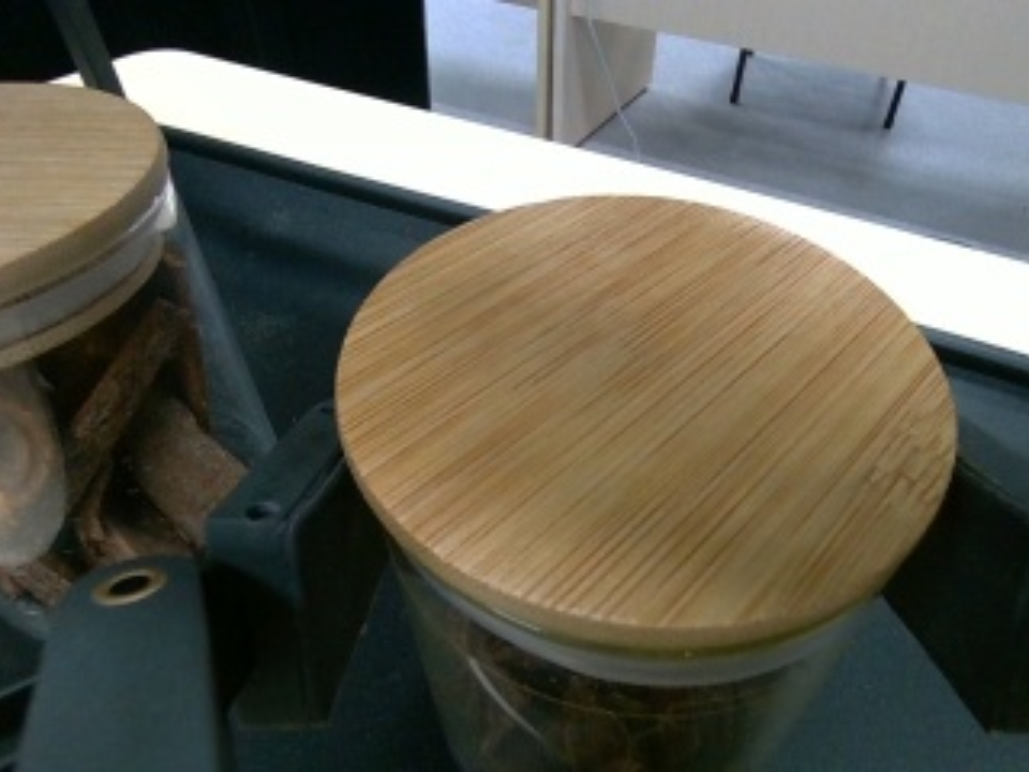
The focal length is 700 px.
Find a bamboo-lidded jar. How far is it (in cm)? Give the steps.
Position in the image: (647, 422)
Edge pixels: (358, 482), (947, 482)
Size in the image = 947 - 358 = 589 px
Real size: about 5.0 cm
Depth = focal length * real size / size in the image = 700 * 5.0 / 589 = 5.9 cm
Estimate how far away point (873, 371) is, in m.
0.068
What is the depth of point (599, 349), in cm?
6.9
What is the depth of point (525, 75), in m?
2.077
